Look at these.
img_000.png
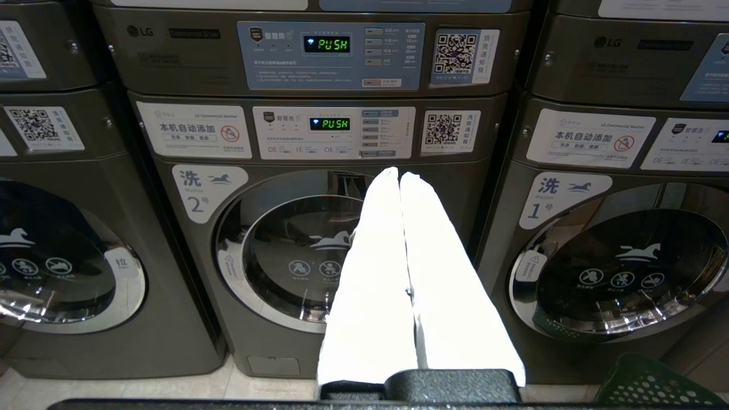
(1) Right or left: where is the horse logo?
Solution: Left.
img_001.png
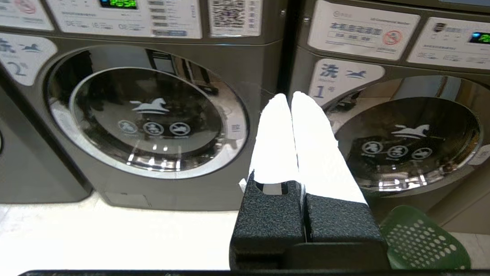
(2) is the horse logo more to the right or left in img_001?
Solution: Left.
